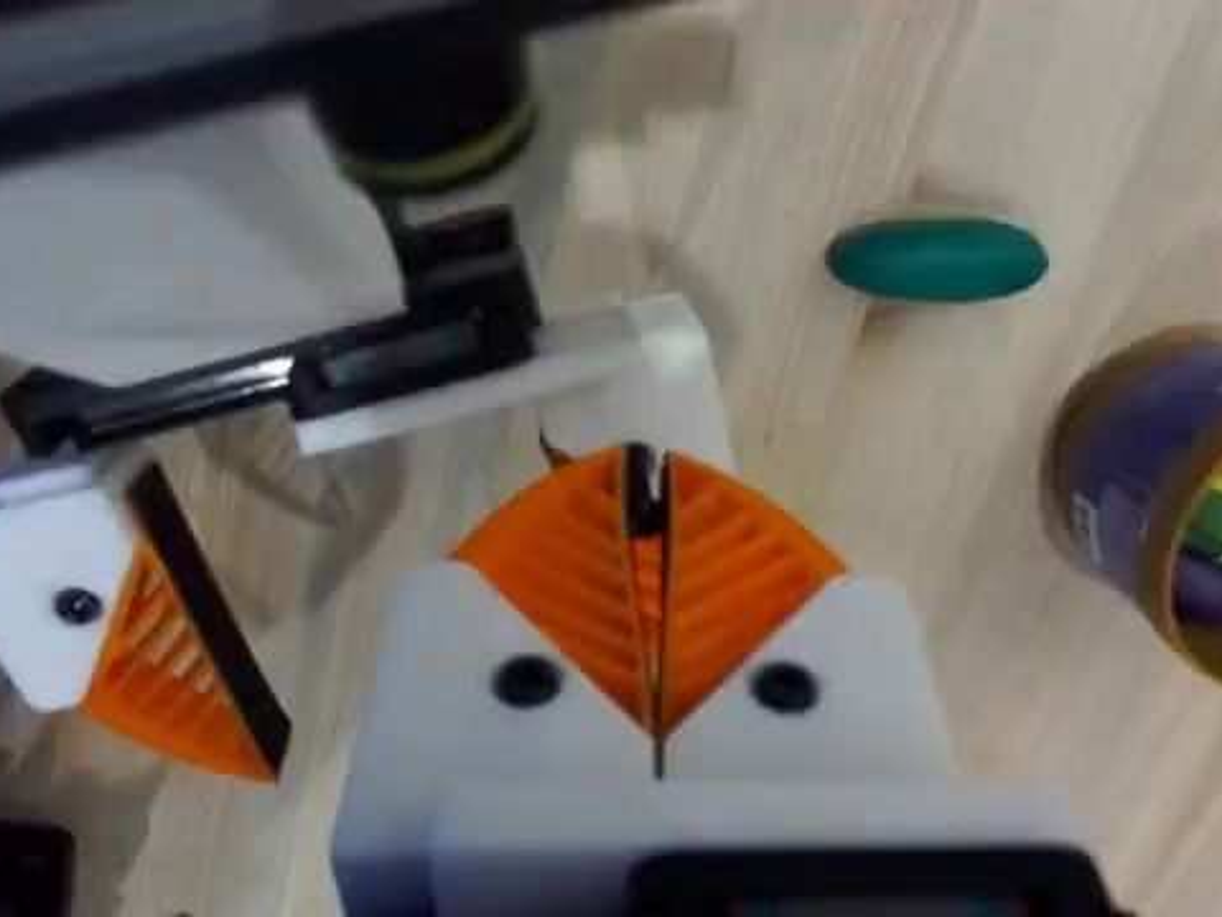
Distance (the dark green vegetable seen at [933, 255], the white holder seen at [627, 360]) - 22.1 centimeters.
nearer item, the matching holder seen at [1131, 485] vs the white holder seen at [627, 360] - The white holder.
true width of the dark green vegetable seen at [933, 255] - 3.3 centimeters.
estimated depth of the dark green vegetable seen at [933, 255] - 36.9 centimeters.
